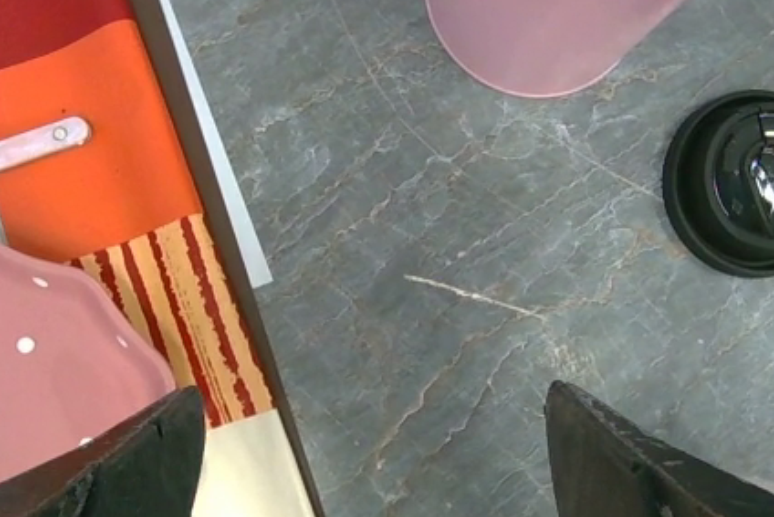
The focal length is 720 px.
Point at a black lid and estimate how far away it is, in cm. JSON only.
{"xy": [754, 168], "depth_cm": 32.4}
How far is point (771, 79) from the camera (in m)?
0.347
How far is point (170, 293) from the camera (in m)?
0.318
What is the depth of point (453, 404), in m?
0.331
